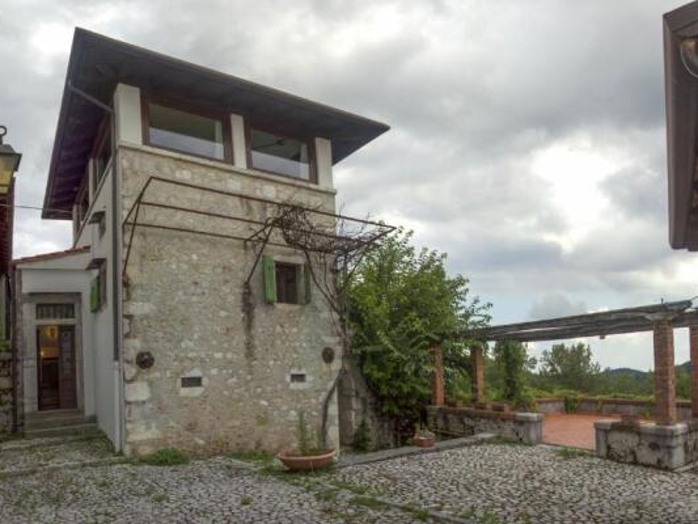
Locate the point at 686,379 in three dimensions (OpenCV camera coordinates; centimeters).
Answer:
(1097, 381, 1964)

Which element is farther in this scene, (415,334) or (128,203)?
(415,334)

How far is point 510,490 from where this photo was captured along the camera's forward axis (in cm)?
739

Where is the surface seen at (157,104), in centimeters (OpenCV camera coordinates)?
(-337, -278, 1045)

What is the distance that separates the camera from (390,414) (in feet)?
44.4

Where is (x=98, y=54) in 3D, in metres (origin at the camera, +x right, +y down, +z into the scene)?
(-3.93, -3.26, 9.30)

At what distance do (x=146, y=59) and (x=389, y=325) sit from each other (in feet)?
24.3

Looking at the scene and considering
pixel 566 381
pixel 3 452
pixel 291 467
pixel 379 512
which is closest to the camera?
pixel 379 512

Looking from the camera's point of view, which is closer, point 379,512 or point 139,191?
point 379,512

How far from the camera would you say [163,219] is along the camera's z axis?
10138mm

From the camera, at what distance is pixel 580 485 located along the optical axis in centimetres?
770

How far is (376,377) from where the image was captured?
12.9 meters

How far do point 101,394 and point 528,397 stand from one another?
8.87 metres

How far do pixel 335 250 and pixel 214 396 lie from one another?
12.4 feet

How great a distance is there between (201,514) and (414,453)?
4.54m

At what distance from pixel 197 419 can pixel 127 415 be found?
3.89ft

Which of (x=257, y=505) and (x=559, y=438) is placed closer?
(x=257, y=505)

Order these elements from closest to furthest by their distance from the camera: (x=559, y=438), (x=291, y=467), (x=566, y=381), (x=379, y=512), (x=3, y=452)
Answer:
(x=379, y=512), (x=291, y=467), (x=3, y=452), (x=559, y=438), (x=566, y=381)

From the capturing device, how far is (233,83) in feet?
34.0

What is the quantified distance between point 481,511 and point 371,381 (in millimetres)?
6864

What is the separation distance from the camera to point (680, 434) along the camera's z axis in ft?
29.1

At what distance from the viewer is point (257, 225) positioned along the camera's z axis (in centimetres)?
1129

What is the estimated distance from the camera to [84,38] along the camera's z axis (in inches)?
352
